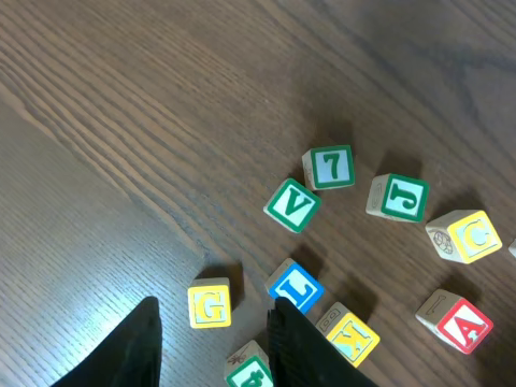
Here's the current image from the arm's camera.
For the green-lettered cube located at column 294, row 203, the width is 3 centimetres.
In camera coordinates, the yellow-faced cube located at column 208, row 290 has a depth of 26 centimetres.
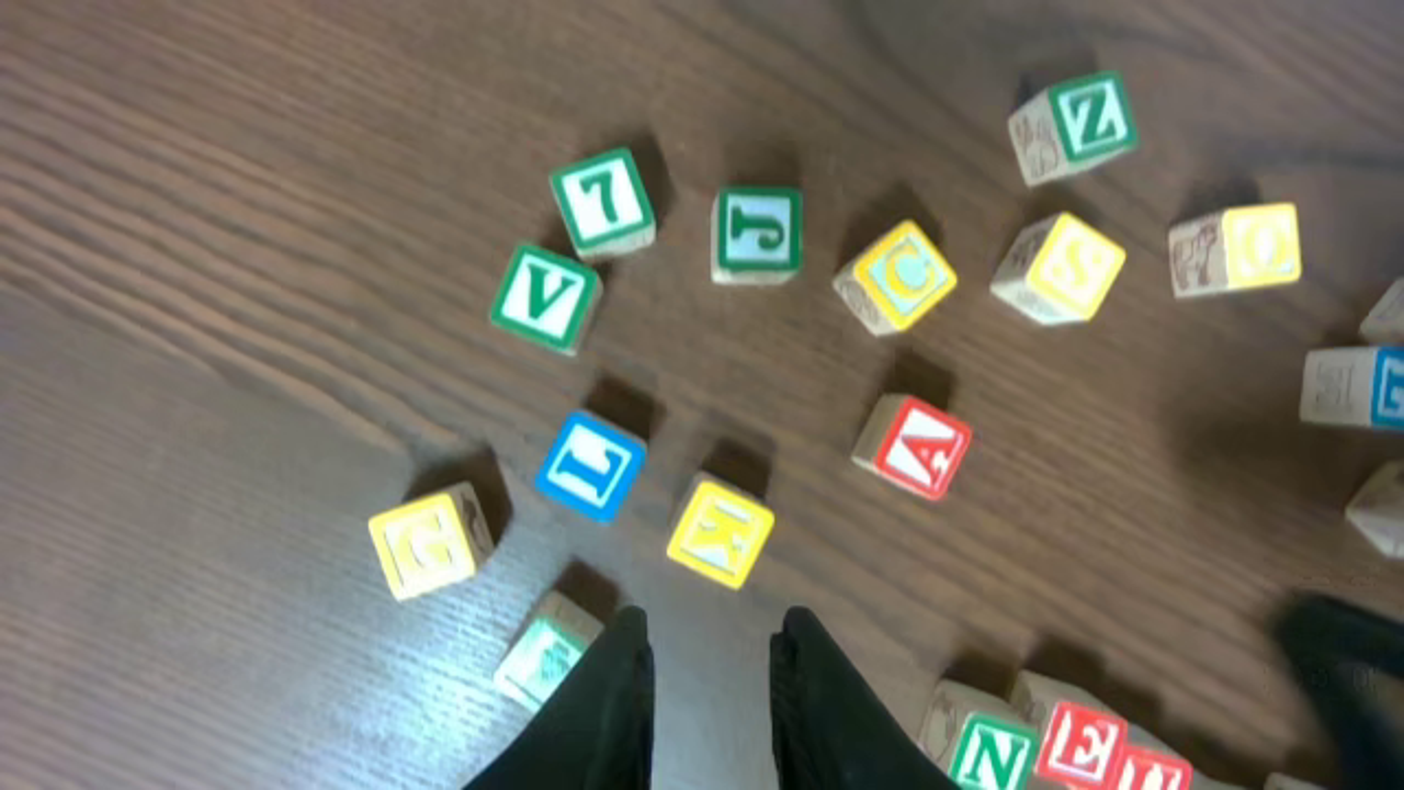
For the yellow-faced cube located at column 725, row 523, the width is 3 centimetres.
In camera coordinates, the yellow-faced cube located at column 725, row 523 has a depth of 25 centimetres.
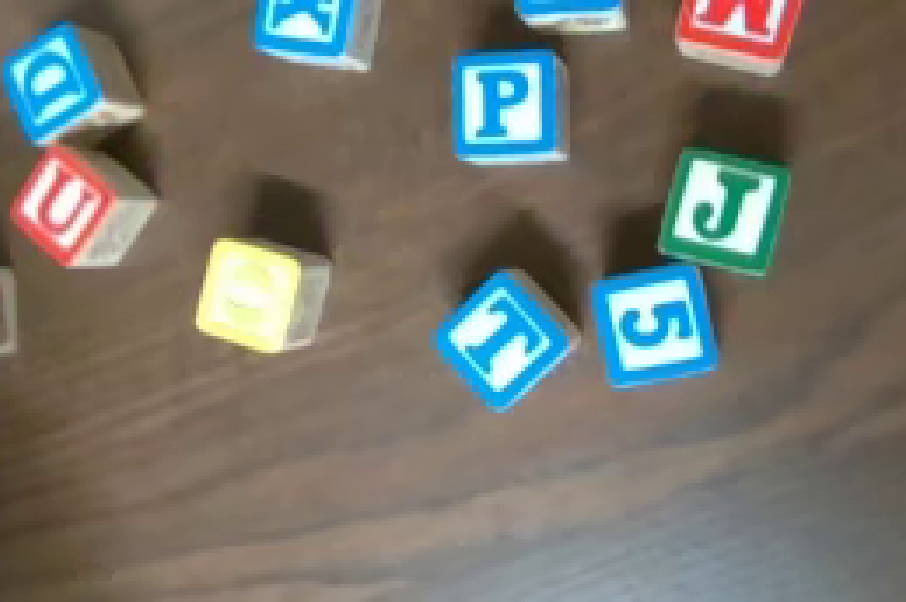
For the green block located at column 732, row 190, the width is 3 centimetres.
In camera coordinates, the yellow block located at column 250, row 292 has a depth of 35 centimetres.
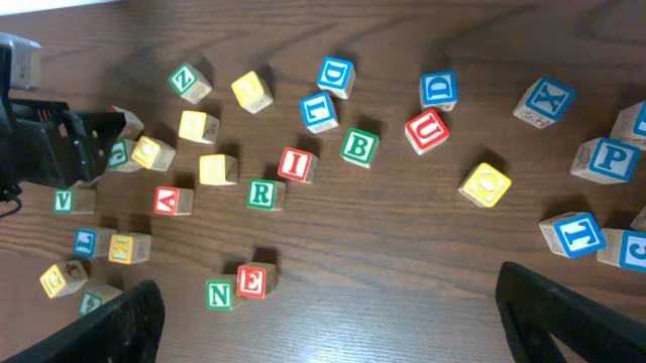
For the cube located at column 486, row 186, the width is 3 centimetres.
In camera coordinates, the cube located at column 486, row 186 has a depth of 29 centimetres.
